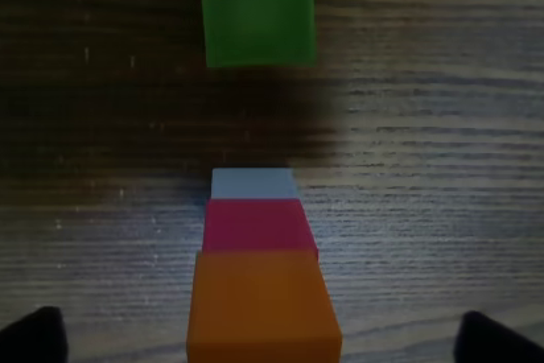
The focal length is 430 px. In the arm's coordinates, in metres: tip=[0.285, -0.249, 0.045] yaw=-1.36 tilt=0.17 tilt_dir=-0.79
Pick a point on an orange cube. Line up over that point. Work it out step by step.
Orange cube: pixel (263, 295)
Spot straight below the gripper: (242, 224)
Offset right in the image ≈ 0.000 m
Offset up in the image ≈ 0.020 m, ignoring height (the point only appears below the landing spot because of the viewpoint)
Image right, in the arm's axes = (cos(yaw), sin(yaw)) = (cos(-1.36), sin(-1.36)) = (0.209, -0.978)
Image up, in the arm's axes = (-sin(yaw), cos(yaw)) = (0.978, 0.209)
Move = offset right · image right + offset up · image up = 0.000 · (0.209, -0.978) + 0.020 · (0.978, 0.209) = (0.020, 0.004) m
Goal = tip + move = (0.285, -0.249) + (0.020, 0.004) = (0.305, -0.245) m
Length of the move = √(0.020² + 0.004²) = 0.02040 m
Lined up already (within 0.02 m)? 0.02040 ≥ 0.02, so no
